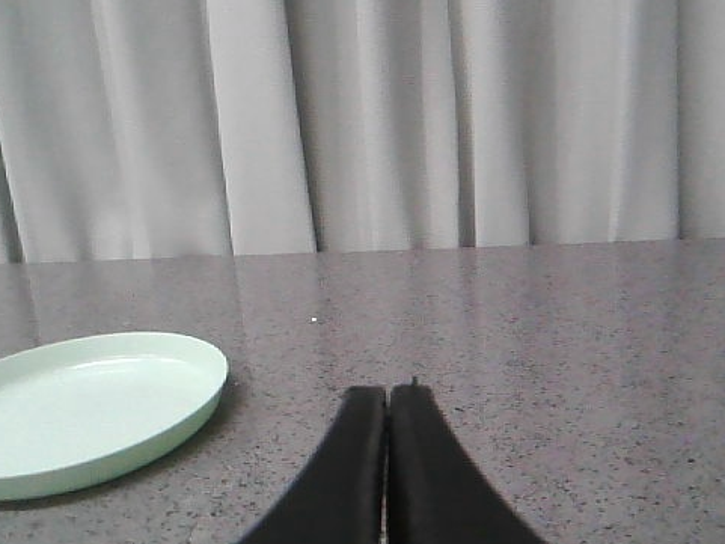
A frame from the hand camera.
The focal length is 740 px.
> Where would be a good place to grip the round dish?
By its raised rim.
> Length of the straight line joining the plate seen at 67,415 and the spot at pixel 192,250? No need to be exact.
395mm
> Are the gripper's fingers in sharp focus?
No, they look blurry.
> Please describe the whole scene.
A pale green plate sits on a speckled grey-brown surface at the left, partly cut off by the edge of the photo. Light grey curtains hang across the background. Two dark gripper fingers reach in from the bottom, and most of the surface is empty.
